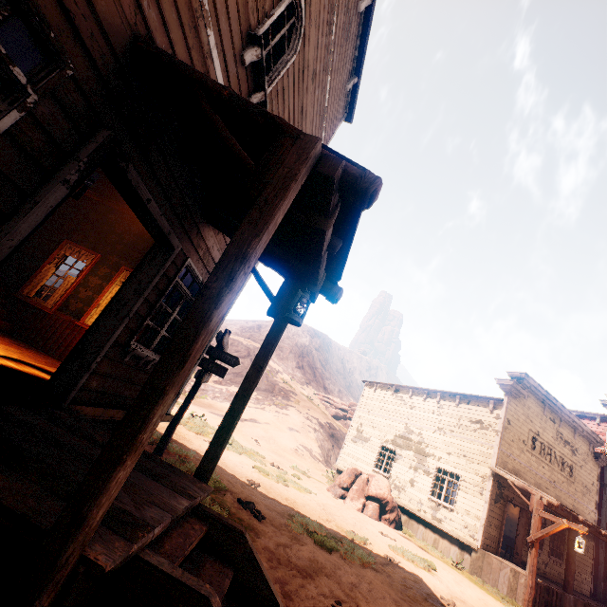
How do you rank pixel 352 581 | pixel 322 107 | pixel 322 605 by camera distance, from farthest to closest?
pixel 322 107 → pixel 352 581 → pixel 322 605

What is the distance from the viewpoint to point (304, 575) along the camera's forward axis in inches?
188

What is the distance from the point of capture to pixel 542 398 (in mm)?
15641

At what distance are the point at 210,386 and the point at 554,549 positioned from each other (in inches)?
1219

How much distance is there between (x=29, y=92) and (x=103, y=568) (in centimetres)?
280

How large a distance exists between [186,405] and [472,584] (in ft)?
37.8

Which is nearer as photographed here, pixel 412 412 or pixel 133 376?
pixel 133 376

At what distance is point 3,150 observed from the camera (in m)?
2.02

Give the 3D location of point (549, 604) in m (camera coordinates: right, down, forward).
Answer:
(8.71, 10.66, 10.74)

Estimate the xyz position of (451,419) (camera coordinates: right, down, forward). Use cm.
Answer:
(782, 612, 1600)

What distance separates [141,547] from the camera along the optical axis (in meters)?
1.71

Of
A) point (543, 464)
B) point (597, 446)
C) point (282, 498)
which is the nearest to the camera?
point (282, 498)

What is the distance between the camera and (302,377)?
176 ft

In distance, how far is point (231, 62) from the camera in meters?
3.77

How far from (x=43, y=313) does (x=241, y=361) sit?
130 feet

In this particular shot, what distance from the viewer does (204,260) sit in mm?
5098

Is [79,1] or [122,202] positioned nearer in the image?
[79,1]

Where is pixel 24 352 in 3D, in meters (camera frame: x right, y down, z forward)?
(-5.04, 0.88, 5.47)

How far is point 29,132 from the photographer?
212cm

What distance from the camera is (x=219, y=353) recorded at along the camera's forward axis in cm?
768

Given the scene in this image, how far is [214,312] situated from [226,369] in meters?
6.36

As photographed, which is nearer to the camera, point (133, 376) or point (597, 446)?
point (133, 376)

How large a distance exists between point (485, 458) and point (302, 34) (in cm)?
1662
